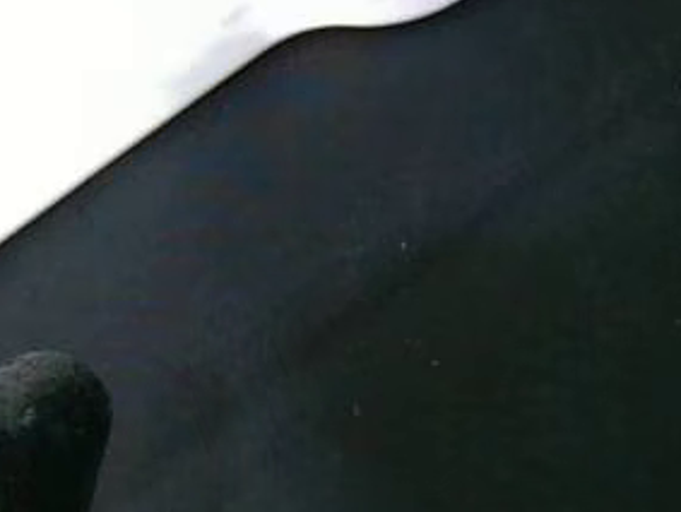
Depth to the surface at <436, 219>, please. 17.1 centimetres or so.
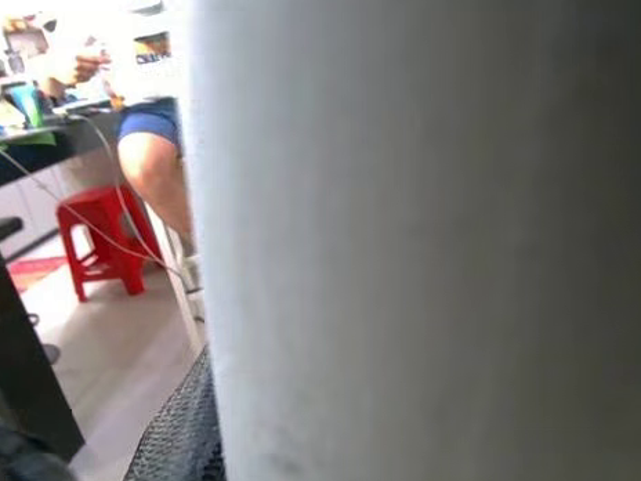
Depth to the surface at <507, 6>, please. 3.8 centimetres or so.
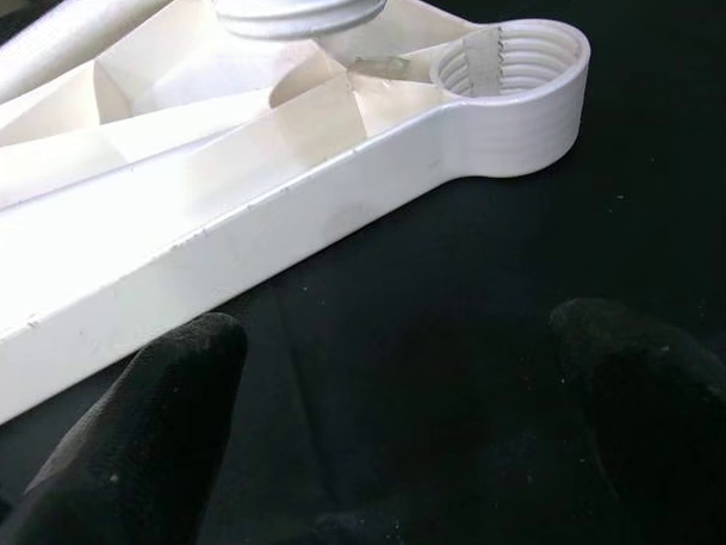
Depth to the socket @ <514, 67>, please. 20.5 centimetres or so.
